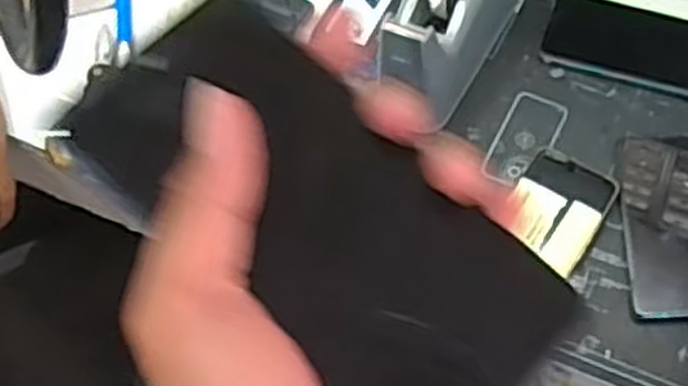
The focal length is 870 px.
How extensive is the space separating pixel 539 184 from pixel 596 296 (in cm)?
10.2

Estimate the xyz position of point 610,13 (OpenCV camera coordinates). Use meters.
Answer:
(0.236, -0.160, 0.760)

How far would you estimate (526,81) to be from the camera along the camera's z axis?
0.744 metres

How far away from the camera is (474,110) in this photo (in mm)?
741

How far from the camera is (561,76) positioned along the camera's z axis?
0.741 metres

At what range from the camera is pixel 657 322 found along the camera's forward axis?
0.623 m

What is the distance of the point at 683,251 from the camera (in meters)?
0.639

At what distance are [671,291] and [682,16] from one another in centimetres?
26.7

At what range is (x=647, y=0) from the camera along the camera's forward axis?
2.503 ft

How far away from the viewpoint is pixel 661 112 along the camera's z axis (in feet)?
2.324

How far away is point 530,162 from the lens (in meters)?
0.705

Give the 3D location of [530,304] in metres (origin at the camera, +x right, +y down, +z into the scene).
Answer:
(0.058, 0.035, 0.265)

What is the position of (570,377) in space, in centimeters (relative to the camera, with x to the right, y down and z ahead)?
(17.3, 14.1, 64.0)

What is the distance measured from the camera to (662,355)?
24.11 inches
